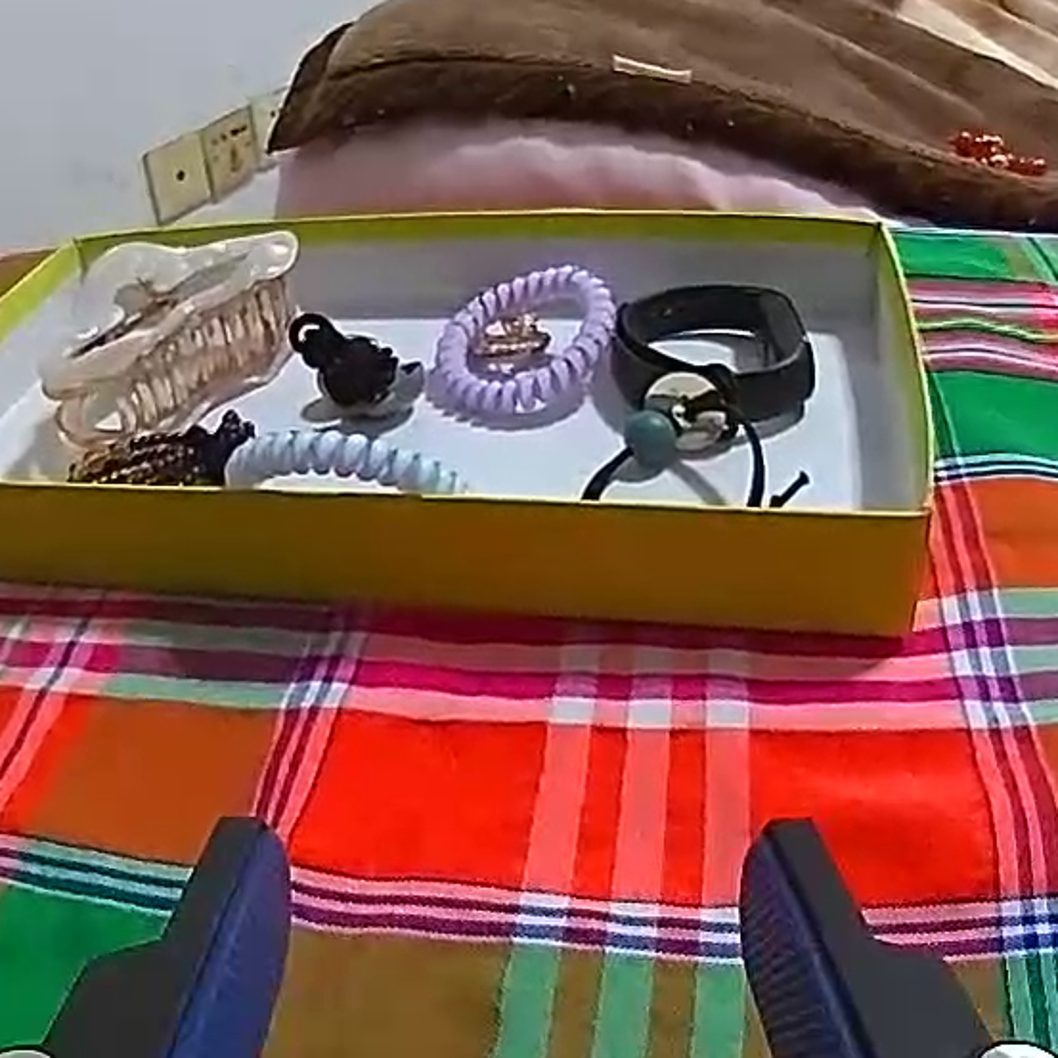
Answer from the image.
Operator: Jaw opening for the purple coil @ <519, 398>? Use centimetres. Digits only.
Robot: 5.4
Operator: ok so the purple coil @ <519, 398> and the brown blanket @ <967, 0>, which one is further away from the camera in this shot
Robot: brown blanket
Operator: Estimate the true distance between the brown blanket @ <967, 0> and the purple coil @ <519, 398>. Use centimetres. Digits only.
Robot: 62.6
